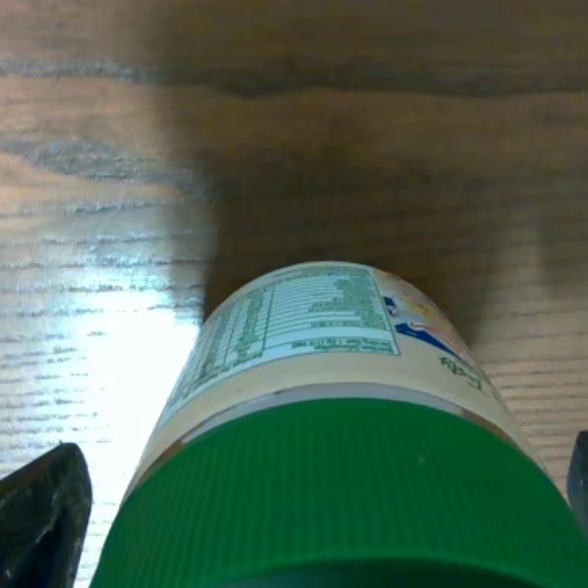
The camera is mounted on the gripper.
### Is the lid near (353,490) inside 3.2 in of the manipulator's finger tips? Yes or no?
yes

